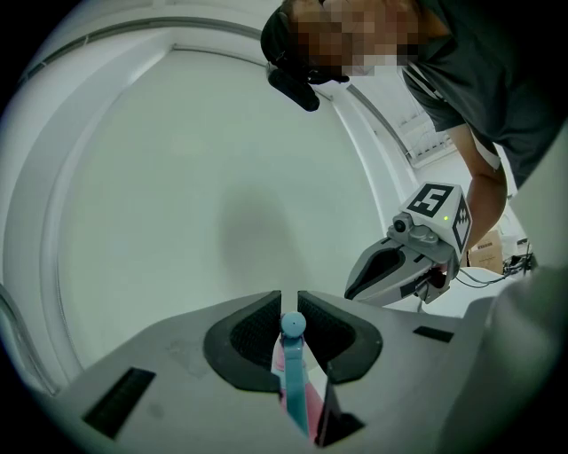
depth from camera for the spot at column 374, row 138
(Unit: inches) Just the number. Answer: 29.7
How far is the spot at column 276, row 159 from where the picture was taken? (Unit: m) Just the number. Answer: 0.457
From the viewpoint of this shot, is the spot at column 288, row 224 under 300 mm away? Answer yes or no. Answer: No
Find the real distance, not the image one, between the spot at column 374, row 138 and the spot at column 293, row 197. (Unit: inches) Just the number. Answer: 33.8
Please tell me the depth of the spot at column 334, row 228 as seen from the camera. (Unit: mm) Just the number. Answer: 525
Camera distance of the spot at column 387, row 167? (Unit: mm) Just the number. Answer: 705
